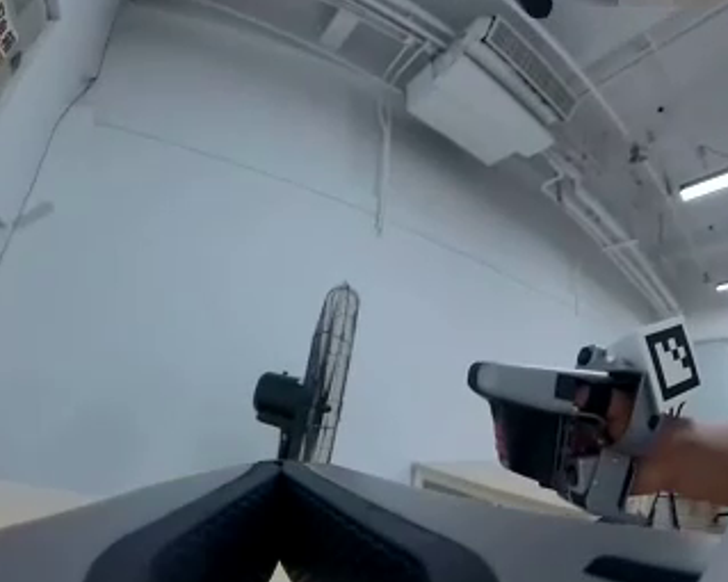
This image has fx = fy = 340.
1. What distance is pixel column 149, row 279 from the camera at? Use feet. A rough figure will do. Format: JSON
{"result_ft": 4}
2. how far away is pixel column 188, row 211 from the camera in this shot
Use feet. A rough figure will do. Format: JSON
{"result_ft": 5}
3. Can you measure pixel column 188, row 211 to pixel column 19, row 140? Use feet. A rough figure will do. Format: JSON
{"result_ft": 3}
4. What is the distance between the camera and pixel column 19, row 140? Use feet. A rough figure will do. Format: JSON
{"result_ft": 3}
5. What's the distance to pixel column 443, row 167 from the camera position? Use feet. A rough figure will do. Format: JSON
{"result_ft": 8}
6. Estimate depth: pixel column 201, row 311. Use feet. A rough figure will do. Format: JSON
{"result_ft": 5}
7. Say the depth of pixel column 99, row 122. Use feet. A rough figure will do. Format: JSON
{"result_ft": 4}
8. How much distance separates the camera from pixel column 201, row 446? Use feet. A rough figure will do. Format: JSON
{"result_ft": 4}
